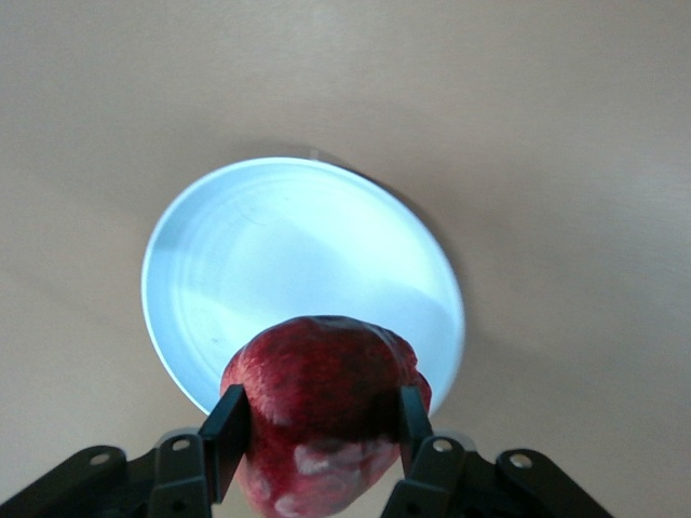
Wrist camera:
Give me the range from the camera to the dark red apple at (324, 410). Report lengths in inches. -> 5.4 in.
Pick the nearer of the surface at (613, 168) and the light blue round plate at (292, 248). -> The surface at (613, 168).
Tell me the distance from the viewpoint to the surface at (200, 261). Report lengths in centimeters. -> 26.2 cm.
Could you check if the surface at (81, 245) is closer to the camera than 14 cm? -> No.
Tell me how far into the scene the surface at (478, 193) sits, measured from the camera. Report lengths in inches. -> 8.9 in.
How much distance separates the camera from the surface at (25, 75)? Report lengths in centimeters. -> 25.1 cm.
